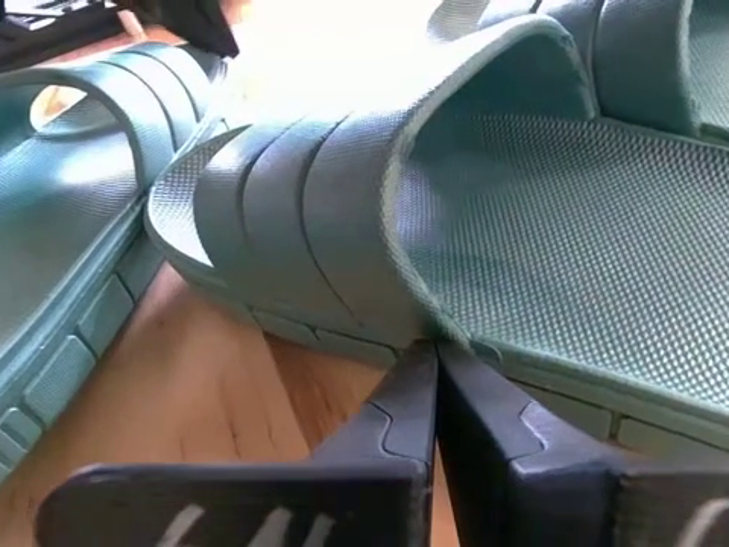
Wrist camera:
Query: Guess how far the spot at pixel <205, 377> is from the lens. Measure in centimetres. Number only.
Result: 15.5
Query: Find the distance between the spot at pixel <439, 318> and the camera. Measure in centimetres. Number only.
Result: 10.5
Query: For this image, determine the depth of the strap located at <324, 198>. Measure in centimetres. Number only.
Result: 10.9
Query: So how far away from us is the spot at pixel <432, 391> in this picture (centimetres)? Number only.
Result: 7.8
